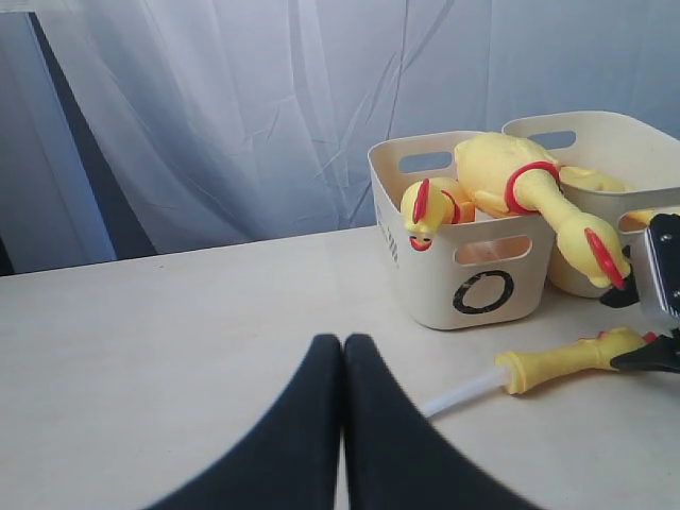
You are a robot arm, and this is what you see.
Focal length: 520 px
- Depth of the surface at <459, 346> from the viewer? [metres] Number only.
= 0.564
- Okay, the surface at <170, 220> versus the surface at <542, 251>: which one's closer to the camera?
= surface at <542, 251>
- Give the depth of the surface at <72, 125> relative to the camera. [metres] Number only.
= 0.956
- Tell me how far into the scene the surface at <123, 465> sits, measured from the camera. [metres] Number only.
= 0.472
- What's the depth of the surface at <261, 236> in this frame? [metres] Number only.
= 1.025
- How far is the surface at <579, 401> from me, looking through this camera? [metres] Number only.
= 0.492
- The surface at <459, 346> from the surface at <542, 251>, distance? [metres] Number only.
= 0.133
